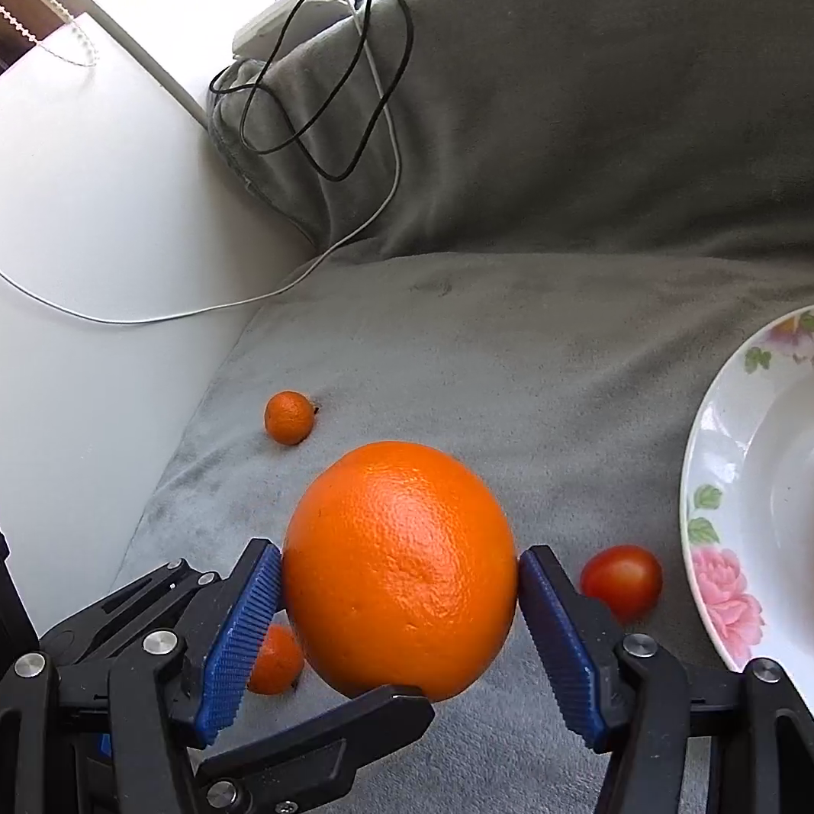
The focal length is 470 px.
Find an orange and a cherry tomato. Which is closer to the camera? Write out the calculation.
Orange: pixel (397, 564), depth ≈ 9.7 cm
Cherry tomato: pixel (622, 574), depth ≈ 15.0 cm
Compare the depths: 9.7 < 15.0
Answer: orange
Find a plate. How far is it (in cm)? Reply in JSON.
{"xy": [774, 409], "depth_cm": 14.8}
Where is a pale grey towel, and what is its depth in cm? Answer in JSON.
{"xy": [651, 154], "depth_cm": 20.5}
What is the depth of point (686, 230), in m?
0.23
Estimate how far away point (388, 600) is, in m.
0.10
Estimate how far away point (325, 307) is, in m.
0.40
